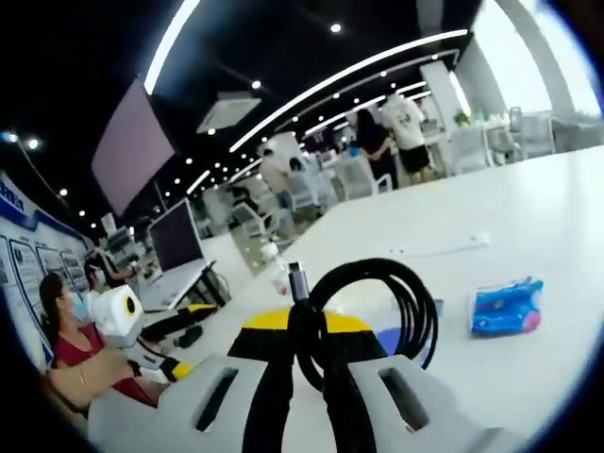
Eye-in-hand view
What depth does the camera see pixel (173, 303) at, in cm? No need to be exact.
Pixel (173, 303) sits about 44 centimeters away.
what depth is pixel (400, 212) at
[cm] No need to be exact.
Estimated at 69 centimeters.
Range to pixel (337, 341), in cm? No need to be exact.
Depth: 7 centimeters.
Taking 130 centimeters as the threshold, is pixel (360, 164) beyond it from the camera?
Yes
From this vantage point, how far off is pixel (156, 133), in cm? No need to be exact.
Its depth is about 44 centimeters.
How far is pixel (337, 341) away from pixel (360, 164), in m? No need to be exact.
2.27 meters
